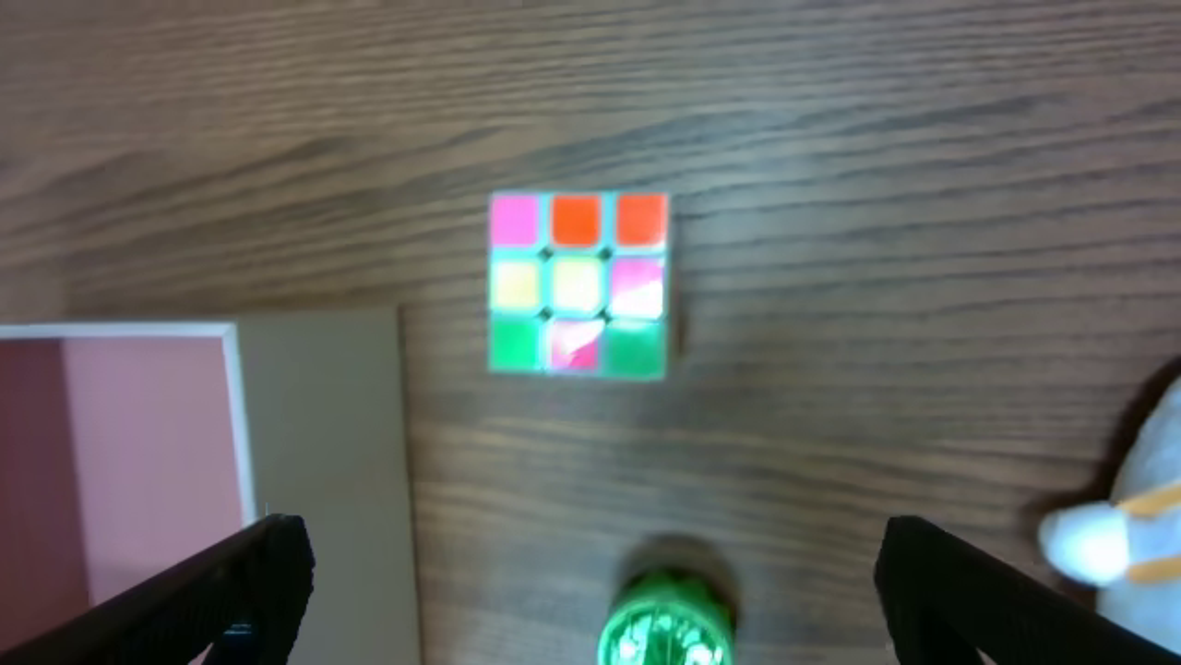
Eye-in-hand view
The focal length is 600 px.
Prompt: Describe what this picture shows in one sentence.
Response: A robot gripper's view looks down on a wood-grain surface with a multicoloured puzzle cube, a round green object, an open box with a pinkish inside on the left, and part of a pale object with orange-yellow bands on the right.

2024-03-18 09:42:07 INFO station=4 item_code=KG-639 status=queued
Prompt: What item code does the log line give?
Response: KG-639

Prompt: the cube seen at (580, 283) how wide
Reply in plain English.
Response: My estimate is 5.5 cm.

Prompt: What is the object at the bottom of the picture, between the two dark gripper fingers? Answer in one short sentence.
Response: It is a shiny green round object that looks like a bottle cap or the top of a bottle.

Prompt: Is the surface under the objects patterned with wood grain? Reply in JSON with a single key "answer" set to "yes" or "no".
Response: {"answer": "yes"}

Prompt: Which object, the green disc seen at (665, 632) or the cube seen at (580, 283), has more distance to the camera? Reply in plain English.
Response: That would be the green disc.

